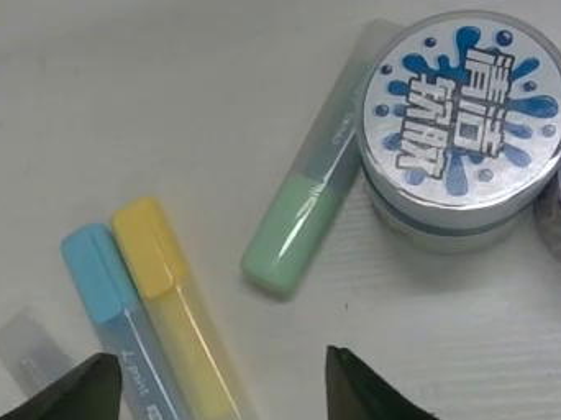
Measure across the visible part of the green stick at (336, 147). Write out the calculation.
Actual span ≈ 10.7 cm
Edges: (261, 289), (400, 28)
Span in the image = sqrt((400 - 261)^2 + (289 - 28)^2) = 296 px
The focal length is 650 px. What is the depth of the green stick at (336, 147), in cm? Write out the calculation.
Depth = focal length * actual span / span in the image = 650 * 10.7 / 296 = 23.5 cm
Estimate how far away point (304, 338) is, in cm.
26.3
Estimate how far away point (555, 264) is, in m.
0.242
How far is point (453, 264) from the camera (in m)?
0.251
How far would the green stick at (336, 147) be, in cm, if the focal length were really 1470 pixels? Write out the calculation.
Depth = focal length * actual span / span in the image = 1470 * 10.7 / 296 = 53.1 cm
